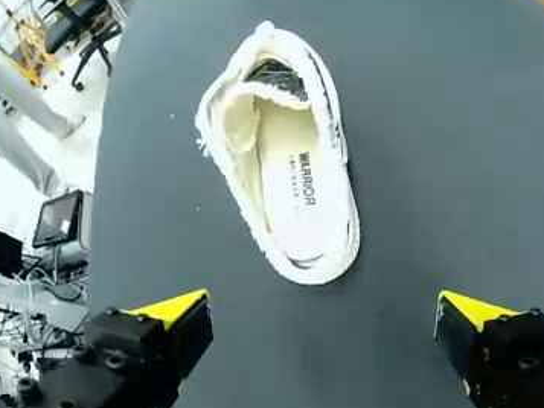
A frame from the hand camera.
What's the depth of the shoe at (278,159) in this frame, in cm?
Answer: 28 cm.
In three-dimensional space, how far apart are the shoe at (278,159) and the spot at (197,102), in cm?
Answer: 16 cm.
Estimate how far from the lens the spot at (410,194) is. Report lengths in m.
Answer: 0.25 m.
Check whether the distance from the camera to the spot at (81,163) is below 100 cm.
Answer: Nope.
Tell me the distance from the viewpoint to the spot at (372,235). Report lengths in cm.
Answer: 25 cm.
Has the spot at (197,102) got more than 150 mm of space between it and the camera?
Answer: Yep.
